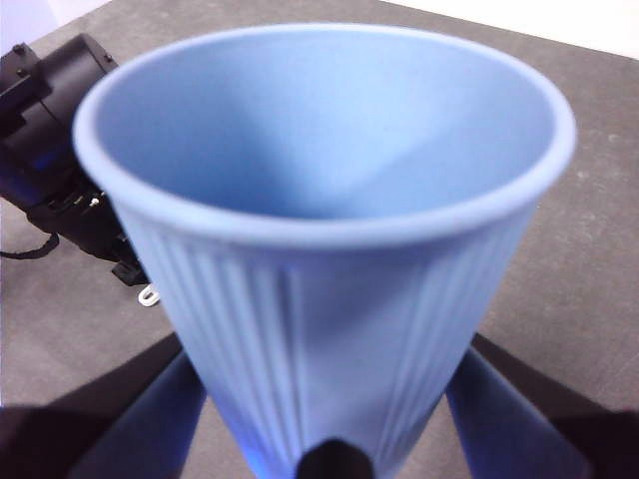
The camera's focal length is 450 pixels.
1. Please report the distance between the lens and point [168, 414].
10 centimetres
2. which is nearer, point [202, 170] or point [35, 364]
point [202, 170]
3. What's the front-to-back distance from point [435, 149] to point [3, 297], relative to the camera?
32 centimetres
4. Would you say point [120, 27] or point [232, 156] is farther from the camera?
point [120, 27]
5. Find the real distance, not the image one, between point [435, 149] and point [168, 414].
8 centimetres
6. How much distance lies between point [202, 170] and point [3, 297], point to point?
43 centimetres
